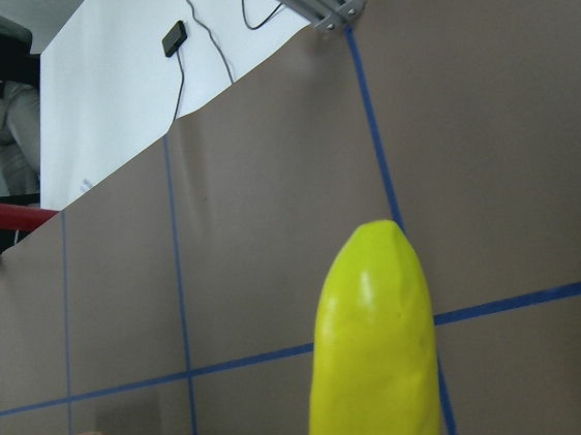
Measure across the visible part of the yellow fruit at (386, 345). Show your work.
Real span: about 3.5 cm
Opposite edges: (314, 345), (434, 345)
Apparent span = 434 - 314 = 120 px
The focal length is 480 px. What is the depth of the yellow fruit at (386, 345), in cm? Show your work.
Depth = focal length * real span / apparent span = 480 * 3.5 / 120 = 14.0 cm
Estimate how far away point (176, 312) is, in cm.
74.2
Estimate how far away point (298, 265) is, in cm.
59.2
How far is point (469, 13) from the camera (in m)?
0.483
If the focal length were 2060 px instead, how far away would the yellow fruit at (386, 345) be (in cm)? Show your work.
Depth = focal length * real span / apparent span = 2060 * 3.5 / 120 = 60.1 cm
